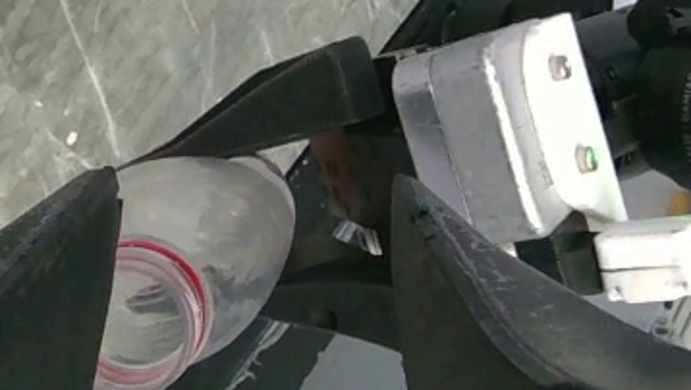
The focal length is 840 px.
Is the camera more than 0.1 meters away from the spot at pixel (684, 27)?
yep

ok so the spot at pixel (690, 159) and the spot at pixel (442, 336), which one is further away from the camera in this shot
spot at pixel (690, 159)

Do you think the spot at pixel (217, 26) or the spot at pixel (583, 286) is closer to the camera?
spot at pixel (583, 286)

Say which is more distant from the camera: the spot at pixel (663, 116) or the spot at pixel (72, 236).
spot at pixel (663, 116)

